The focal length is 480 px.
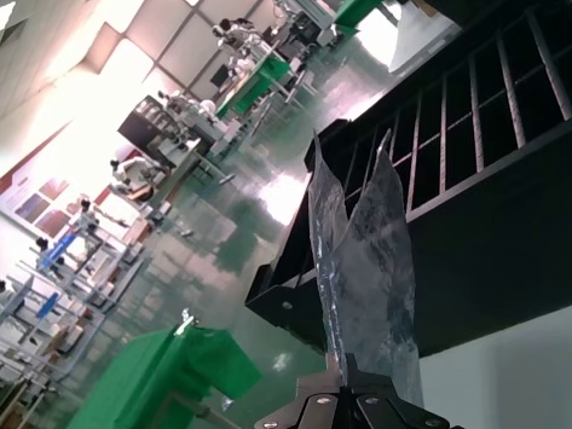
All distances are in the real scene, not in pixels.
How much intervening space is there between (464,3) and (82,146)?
7.994 meters

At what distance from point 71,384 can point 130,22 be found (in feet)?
18.848

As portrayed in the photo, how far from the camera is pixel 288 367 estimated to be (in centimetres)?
229.4

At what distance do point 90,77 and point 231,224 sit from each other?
15.536 ft

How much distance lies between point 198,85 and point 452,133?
27.744 feet

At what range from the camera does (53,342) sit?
22.586ft

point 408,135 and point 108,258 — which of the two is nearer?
point 408,135

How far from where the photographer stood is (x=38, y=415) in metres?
6.248

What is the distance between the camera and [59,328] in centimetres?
697.8

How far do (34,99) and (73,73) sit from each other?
74.5cm

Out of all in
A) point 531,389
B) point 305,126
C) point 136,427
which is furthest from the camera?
point 305,126

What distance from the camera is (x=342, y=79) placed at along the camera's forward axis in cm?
530.5

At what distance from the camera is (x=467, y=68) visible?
1.825 ft

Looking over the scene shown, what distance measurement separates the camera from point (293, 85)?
23.212 ft

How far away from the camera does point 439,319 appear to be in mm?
444

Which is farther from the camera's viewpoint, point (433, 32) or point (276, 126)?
point (276, 126)

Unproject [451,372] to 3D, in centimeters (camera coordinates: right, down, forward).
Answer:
(15.8, 15.1, 45.1)

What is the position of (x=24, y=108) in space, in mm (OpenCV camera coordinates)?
(-4187, -1712, 7677)

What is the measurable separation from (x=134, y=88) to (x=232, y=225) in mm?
4522

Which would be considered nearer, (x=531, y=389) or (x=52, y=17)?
(x=531, y=389)

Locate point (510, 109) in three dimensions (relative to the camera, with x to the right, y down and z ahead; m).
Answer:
(0.201, -0.094, 0.409)

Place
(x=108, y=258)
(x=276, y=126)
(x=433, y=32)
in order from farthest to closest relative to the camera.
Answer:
(x=108, y=258), (x=276, y=126), (x=433, y=32)

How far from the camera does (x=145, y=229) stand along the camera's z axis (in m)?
7.858
